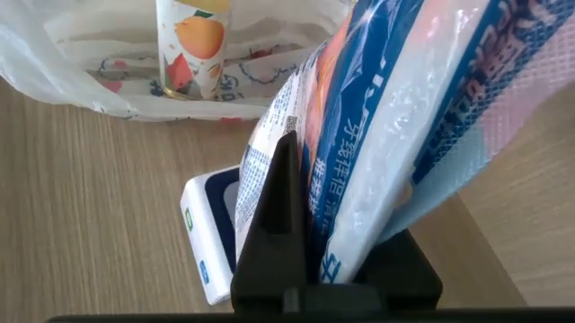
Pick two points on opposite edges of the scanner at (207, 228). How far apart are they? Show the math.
Actual size: about 10.6 cm
Edge pixels: (205, 298), (209, 173)
Size in the image = sqrt((209 - 205)^2 + (298 - 173)^2) = 125 px
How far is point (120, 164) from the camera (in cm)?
27.5
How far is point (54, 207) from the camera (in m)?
0.240
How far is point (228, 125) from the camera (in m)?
0.339
